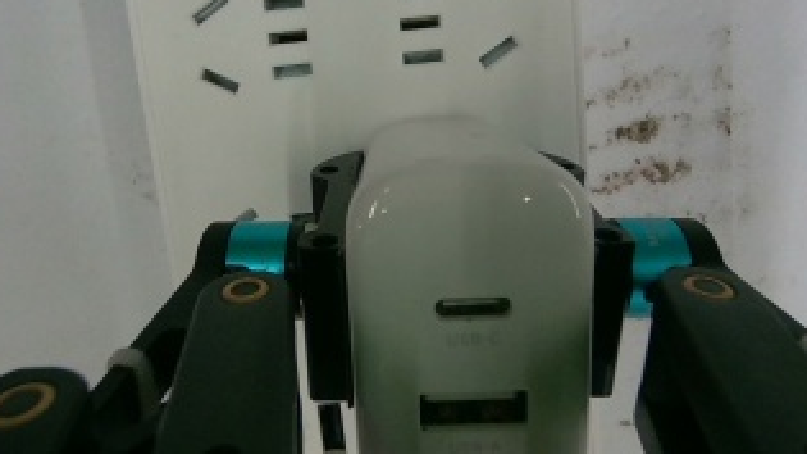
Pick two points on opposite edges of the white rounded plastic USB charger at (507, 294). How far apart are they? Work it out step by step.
Physical span ~ 3.1 cm
Edge pixels: (349, 294), (593, 294)
Span in pixels = 593 - 349 = 244 px
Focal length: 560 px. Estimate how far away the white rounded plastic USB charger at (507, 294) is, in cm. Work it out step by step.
Depth = focal length * physical span / span in pixels = 560 * 3.1 / 244 = 7.1 cm
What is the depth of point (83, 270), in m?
0.147
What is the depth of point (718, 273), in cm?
7.5
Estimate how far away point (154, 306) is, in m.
0.148
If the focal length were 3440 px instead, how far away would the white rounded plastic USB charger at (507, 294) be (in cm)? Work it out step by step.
Depth = focal length * physical span / span in pixels = 3440 * 3.1 / 244 = 43.7 cm
